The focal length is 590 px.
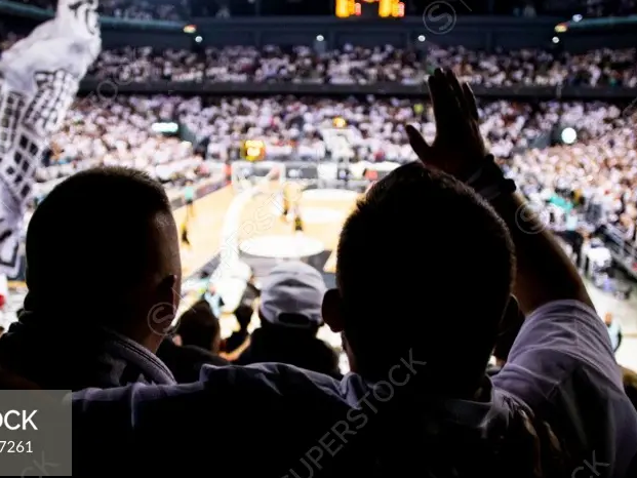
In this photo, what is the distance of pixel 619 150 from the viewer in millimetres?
23562

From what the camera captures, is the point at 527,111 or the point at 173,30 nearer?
the point at 527,111

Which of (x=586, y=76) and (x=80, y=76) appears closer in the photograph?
(x=80, y=76)

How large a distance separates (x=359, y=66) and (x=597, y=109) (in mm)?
13573

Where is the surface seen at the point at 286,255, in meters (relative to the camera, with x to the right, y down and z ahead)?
(-0.67, 0.35, 12.56)

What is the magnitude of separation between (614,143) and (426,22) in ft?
48.4

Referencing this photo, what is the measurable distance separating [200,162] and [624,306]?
18.6m

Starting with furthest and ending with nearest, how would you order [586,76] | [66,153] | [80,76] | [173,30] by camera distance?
[173,30]
[586,76]
[66,153]
[80,76]

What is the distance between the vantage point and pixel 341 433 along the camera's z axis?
106 centimetres

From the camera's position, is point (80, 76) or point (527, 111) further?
point (527, 111)

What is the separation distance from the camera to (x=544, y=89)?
31109 millimetres

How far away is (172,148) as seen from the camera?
2846cm

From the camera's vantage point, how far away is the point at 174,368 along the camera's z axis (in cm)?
295

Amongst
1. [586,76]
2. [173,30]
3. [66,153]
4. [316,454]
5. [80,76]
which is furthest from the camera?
[173,30]

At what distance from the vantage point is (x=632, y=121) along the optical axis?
27.9 meters

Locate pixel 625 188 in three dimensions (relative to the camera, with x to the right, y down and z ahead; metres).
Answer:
(9.20, -1.53, 17.46)

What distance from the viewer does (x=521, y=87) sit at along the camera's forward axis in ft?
103

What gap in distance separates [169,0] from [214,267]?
103 feet

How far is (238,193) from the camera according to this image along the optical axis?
931 inches

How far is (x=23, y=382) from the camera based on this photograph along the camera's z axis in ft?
4.48

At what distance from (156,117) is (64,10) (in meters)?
29.8

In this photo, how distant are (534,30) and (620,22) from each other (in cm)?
520

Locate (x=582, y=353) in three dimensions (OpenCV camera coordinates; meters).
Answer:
(0.63, 0.27, 1.41)
